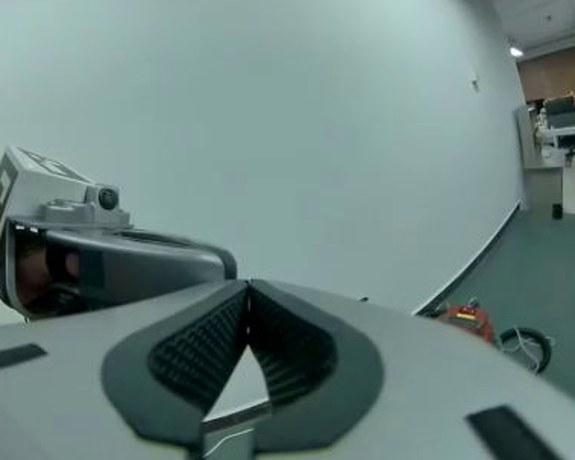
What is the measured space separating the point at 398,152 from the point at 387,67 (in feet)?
1.343

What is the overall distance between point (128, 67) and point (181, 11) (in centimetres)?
28.0

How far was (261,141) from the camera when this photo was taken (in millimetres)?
700

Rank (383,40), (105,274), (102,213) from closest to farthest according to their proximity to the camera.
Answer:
1. (105,274)
2. (102,213)
3. (383,40)

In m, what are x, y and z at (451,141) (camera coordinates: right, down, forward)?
(0.985, -0.453, 1.159)

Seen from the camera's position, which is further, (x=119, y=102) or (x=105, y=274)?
(x=119, y=102)

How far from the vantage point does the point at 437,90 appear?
105.4 centimetres

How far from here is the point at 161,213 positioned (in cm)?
62.2

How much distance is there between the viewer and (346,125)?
823 mm

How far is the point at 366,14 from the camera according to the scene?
0.772 m

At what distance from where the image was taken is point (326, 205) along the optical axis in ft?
2.802

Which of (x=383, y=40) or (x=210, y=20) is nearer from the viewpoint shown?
(x=210, y=20)

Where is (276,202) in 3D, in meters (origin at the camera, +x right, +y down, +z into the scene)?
(-0.035, -0.091, 0.769)

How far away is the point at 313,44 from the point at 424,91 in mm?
704

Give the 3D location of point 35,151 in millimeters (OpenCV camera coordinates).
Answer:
(-760, -188, 408)

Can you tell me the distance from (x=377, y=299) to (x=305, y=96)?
943 mm

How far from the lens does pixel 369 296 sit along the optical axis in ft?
3.451

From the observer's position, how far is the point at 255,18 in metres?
0.583

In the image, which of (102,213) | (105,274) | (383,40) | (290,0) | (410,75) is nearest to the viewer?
(105,274)

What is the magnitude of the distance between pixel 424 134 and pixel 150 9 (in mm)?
1328

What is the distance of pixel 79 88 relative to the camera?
418mm

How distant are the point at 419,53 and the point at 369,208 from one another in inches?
37.22

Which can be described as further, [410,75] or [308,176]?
[410,75]
